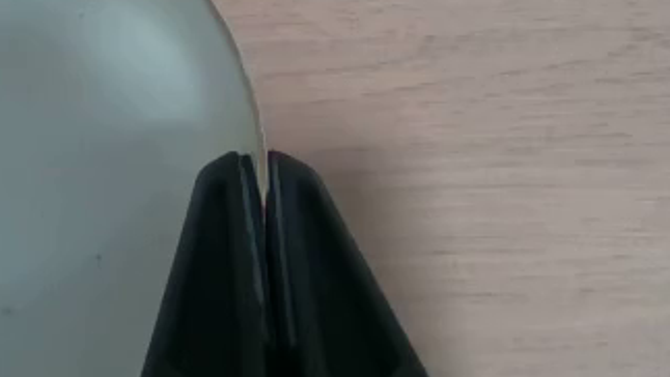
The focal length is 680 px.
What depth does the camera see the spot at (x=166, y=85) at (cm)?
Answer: around 14.4 cm
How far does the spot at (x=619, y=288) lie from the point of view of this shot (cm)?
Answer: around 16.3 cm
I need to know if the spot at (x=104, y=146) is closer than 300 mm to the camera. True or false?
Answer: true
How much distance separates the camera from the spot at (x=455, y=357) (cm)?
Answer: around 15.4 cm
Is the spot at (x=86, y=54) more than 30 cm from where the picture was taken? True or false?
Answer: false
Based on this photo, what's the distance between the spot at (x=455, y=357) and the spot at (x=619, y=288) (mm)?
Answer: around 39 mm
